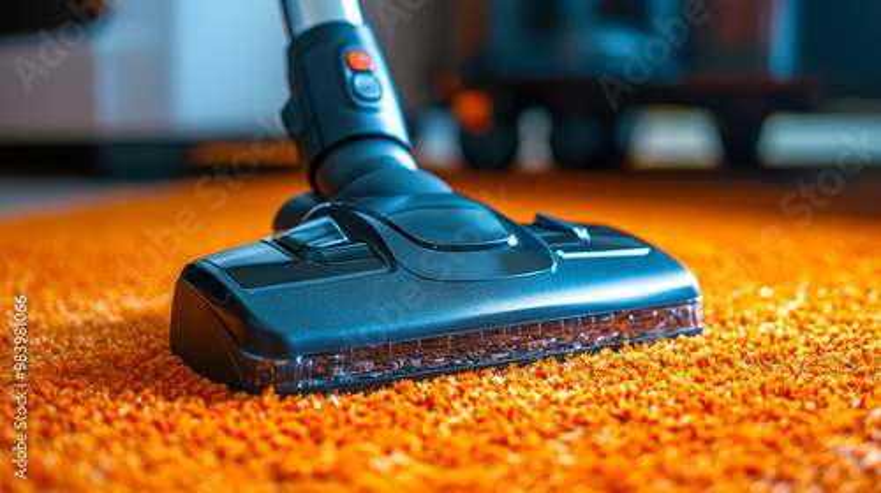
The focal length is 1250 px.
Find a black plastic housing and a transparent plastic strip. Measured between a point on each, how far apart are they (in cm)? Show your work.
Black plastic housing: at (414, 289), depth ≈ 61.2 cm
Transparent plastic strip: at (467, 349), depth ≈ 61.5 cm
Gap across the image ≈ 3.9 cm
Depth gap = 61.5 - 61.2 = 0.3 cm
Distance = √(gap across the image² + depth gap²) = √(3.9² + 0.3²) = 3.9 cm
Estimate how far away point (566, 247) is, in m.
0.675
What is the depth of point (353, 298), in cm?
59.8
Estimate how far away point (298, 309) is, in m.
0.584
